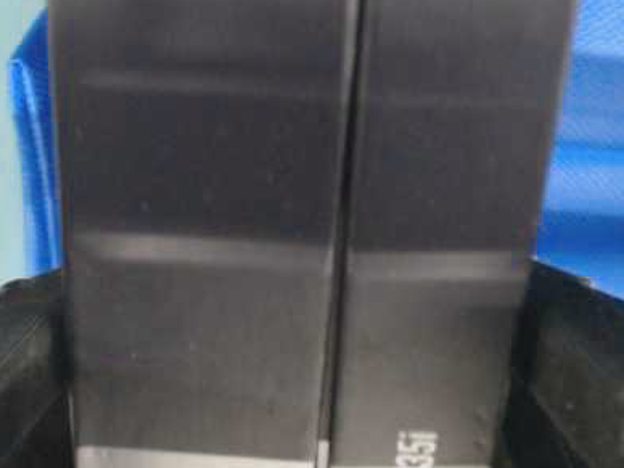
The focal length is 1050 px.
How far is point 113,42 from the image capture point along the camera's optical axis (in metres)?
0.103

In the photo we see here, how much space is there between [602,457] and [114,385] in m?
0.057

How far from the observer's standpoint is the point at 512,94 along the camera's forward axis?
0.351ft

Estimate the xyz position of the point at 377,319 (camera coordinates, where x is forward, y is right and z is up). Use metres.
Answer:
(0.120, 0.007, -0.010)

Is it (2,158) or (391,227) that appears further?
(2,158)

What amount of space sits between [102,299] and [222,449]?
2.5cm

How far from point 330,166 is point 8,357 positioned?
0.038 m

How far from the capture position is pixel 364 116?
0.108 m

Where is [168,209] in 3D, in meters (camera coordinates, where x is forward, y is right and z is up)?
(0.112, -0.015, 0.003)

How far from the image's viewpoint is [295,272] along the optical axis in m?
0.116

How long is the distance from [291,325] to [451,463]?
2.9cm

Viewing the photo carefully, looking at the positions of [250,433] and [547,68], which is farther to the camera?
[250,433]

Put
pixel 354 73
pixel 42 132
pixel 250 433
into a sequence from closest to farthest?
pixel 354 73, pixel 250 433, pixel 42 132

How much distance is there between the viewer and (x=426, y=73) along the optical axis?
0.346 ft

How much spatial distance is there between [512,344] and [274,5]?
1.96 inches

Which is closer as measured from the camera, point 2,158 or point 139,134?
point 139,134

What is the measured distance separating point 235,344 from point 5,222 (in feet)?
0.388

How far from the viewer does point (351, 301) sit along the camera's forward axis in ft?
0.390

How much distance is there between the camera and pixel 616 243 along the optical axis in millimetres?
224

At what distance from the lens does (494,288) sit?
11.9 centimetres

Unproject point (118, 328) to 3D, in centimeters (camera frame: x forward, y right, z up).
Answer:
(12.0, -2.2, -1.1)

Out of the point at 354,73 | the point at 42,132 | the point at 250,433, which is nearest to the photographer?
the point at 354,73

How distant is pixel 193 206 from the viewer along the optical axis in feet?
0.368
